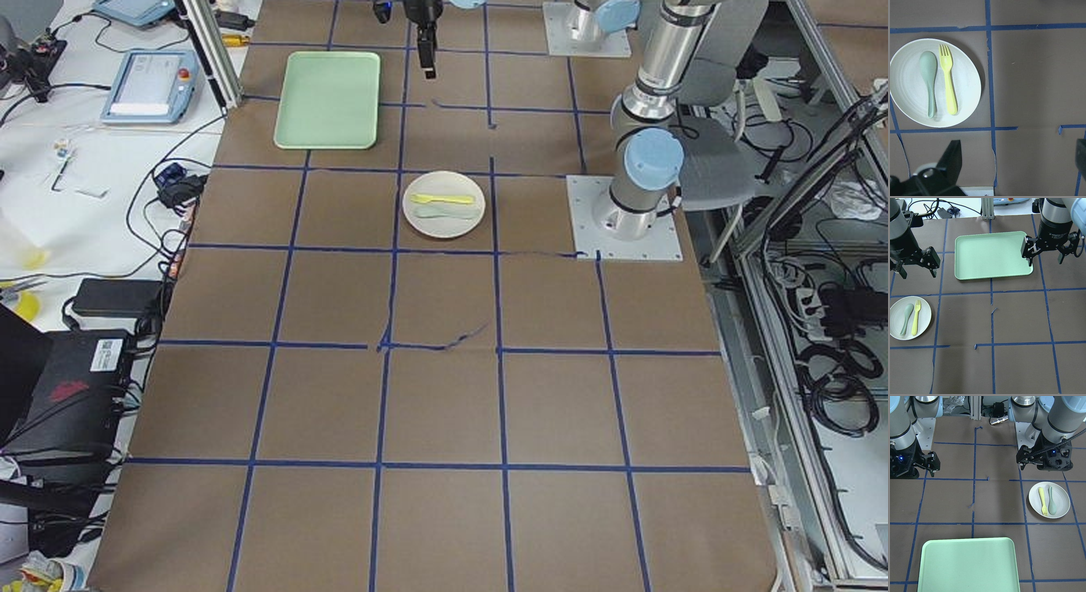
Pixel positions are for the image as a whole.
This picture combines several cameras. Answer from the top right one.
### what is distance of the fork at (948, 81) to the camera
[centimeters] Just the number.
42.1

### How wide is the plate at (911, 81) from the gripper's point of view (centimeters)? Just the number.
19.9

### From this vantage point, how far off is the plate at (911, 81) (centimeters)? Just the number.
42.8

